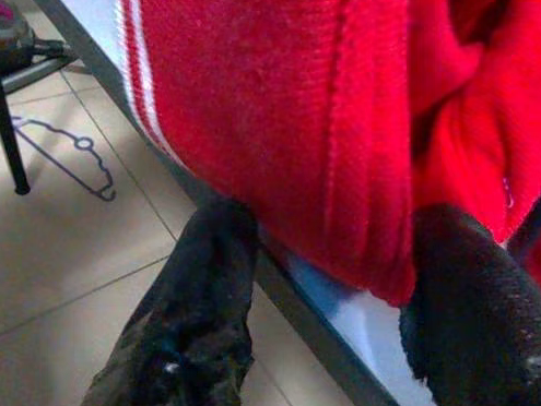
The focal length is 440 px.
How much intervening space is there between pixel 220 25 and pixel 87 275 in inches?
34.60

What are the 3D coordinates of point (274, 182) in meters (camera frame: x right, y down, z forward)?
(0.001, -0.003, 0.075)

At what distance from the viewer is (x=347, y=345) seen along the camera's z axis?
10.3cm

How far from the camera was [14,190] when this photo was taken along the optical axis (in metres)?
0.913

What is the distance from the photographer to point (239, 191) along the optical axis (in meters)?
0.088

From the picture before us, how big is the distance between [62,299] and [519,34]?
2.950 ft

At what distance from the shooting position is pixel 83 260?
2.864 feet

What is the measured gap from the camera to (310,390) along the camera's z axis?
790 millimetres

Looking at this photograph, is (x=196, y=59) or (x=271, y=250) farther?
(x=271, y=250)

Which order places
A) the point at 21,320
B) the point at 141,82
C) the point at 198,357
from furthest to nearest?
the point at 21,320 → the point at 141,82 → the point at 198,357

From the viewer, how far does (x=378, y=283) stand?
80 mm

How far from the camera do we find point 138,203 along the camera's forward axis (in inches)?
36.24

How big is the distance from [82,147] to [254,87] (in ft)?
3.224

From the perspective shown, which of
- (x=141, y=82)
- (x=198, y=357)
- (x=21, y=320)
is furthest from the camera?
(x=21, y=320)

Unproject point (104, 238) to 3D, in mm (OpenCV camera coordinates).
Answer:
(-325, 70, 889)

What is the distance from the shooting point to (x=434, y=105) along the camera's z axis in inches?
3.77

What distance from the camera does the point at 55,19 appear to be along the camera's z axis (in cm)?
19.6

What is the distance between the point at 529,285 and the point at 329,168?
34 mm

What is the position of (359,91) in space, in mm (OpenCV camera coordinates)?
(12, -16, 60)

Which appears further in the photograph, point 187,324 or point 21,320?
point 21,320

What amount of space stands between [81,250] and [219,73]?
887 mm

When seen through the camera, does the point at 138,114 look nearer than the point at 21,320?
Yes
